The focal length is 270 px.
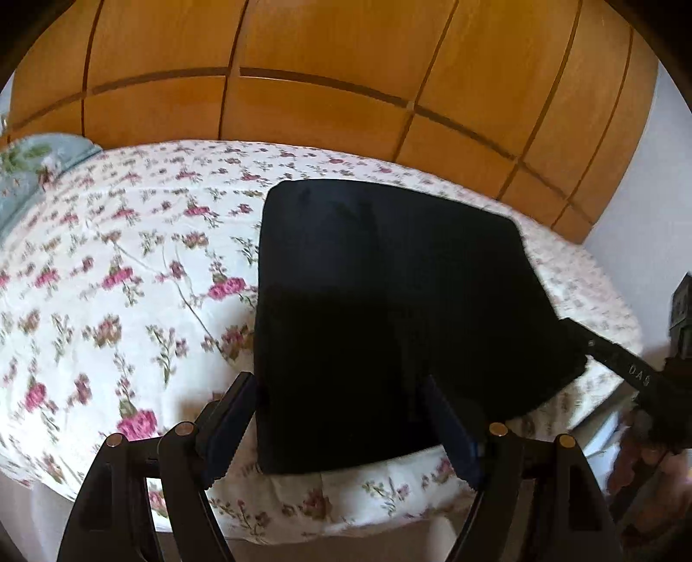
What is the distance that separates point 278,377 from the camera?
0.417ft

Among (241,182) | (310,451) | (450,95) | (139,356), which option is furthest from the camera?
(450,95)

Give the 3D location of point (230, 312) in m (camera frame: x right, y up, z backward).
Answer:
(-0.078, -0.009, -0.178)

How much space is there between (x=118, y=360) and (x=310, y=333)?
0.430 feet

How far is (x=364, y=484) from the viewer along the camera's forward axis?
13.1 cm

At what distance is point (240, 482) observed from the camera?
4.38 inches

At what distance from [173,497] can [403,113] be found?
655mm

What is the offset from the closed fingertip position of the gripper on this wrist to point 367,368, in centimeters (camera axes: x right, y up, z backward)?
(1.5, -0.1, -0.7)

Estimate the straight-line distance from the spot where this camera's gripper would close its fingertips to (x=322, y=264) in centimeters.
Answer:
7.4

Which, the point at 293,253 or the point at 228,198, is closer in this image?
the point at 293,253

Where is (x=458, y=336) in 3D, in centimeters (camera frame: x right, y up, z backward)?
(7.9, -2.4, -16.4)

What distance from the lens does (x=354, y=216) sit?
20.6cm

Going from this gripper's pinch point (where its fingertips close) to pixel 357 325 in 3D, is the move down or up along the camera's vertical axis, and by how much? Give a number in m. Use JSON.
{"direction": "up", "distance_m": 0.020}

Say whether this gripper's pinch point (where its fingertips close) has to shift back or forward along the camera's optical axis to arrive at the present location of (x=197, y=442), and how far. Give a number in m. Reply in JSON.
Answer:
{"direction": "back", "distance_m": 0.068}

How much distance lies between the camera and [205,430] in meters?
0.068

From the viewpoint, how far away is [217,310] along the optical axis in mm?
176

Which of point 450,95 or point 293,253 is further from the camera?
point 450,95

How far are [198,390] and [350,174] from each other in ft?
1.324

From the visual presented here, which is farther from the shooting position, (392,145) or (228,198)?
(392,145)

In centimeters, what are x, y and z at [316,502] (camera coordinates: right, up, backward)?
(-1.3, -11.3, -11.7)

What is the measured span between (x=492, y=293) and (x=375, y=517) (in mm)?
186

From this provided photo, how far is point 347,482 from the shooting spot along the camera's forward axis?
129mm

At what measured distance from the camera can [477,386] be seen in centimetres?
14.8

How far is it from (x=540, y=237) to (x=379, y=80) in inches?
23.05

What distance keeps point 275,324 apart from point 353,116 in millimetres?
522

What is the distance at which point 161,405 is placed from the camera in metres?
0.121

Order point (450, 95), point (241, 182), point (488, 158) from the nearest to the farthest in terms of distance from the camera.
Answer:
1. point (241, 182)
2. point (450, 95)
3. point (488, 158)
